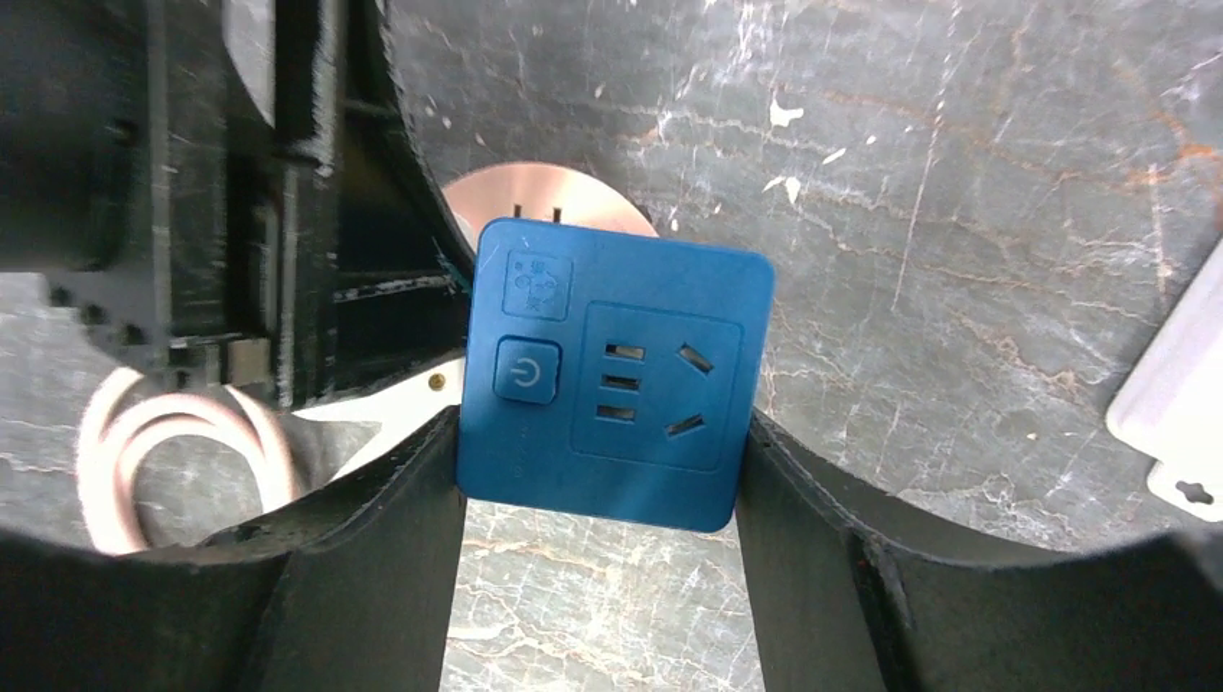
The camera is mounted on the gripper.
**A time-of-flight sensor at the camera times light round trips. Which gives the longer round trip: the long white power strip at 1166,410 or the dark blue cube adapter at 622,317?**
The long white power strip

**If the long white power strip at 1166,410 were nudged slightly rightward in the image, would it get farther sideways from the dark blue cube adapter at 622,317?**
Yes

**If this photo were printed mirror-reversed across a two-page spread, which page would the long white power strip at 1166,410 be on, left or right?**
Left

